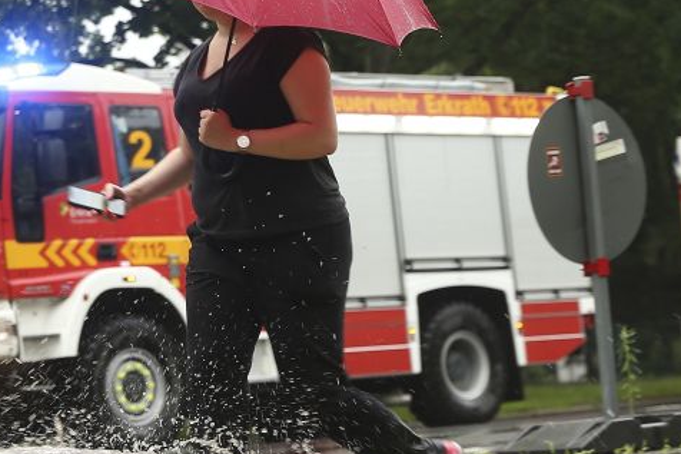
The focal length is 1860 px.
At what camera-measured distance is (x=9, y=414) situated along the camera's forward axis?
13.5 meters

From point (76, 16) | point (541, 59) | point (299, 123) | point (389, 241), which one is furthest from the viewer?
point (541, 59)

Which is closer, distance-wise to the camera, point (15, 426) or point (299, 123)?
point (299, 123)

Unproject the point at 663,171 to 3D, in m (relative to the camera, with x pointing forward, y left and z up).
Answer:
(31.08, -5.31, 0.92)

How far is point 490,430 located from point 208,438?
922 centimetres

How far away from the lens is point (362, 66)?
23.5m

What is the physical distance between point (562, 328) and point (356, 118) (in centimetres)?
300

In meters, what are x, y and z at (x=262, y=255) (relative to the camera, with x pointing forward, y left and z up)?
(5.61, 0.24, -0.09)

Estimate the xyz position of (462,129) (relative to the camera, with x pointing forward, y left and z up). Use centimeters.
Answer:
(1690, -110, 88)

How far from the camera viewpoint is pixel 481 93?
17.2 m

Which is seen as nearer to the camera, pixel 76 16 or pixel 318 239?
pixel 318 239

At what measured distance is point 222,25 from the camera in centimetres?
575

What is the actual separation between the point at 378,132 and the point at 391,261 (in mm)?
1122

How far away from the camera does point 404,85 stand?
54.7ft

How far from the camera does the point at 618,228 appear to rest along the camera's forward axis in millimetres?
8600

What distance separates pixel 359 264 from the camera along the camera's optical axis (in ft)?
51.7

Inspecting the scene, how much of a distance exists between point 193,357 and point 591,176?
3.37m

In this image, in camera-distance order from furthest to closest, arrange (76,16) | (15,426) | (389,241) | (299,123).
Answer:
(76,16), (389,241), (15,426), (299,123)

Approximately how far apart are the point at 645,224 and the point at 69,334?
64.3 feet

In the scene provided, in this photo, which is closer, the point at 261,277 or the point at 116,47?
the point at 261,277

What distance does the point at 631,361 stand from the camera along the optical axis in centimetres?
944

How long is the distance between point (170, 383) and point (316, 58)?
781 cm

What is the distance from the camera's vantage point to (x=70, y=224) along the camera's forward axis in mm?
13268
